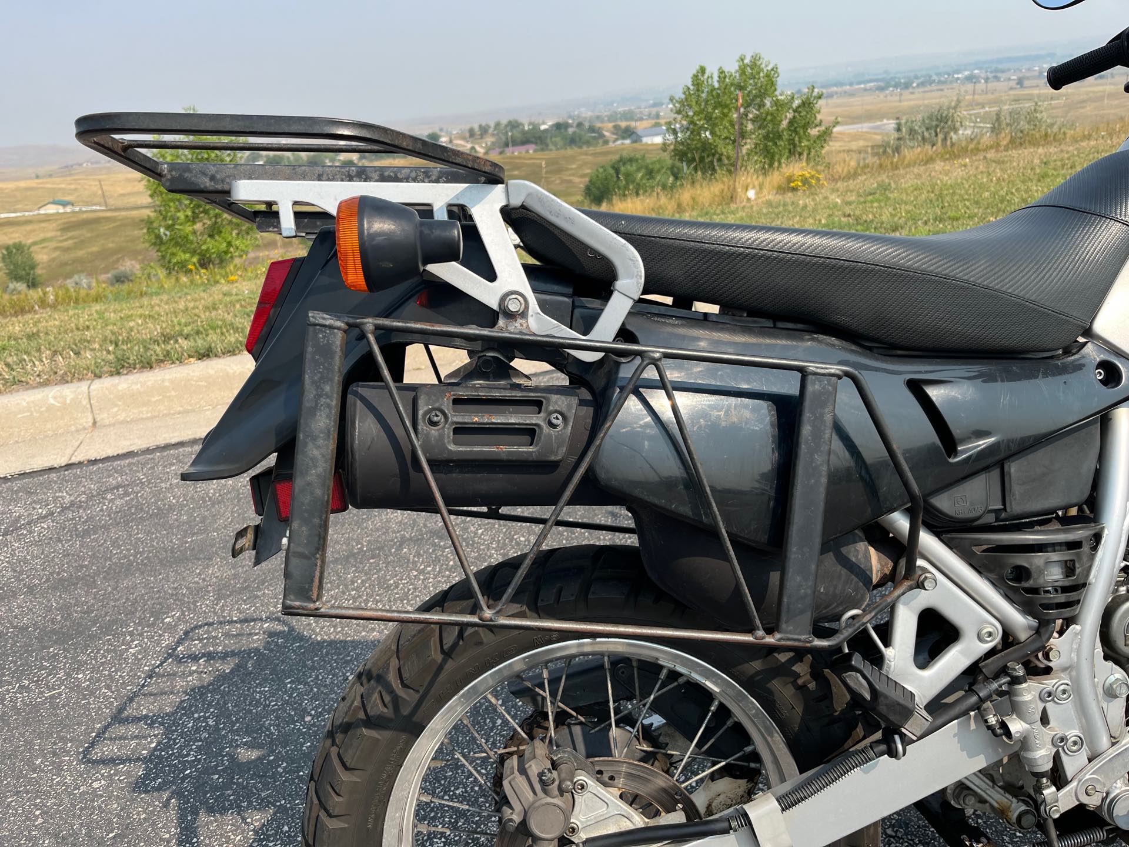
| depth to the brake disc @ x=645, y=787 (feet) | 4.8 |
| the foot peg @ x=875, y=690 / the black rear luggage rack @ x=648, y=357 larger | black rear luggage rack |
| the orange turn signal lens @ x=349, y=245 length (feet) | 0.3 |
| the black turn signal housing @ x=390, y=243 max extent (feet) | 0.4 |
| viewer distance to the red tail light lens @ x=268, y=299 (feet) | 4.7 |
| front-most of the foot peg @ x=875, y=690, the orange turn signal lens @ x=349, y=245 | orange turn signal lens |
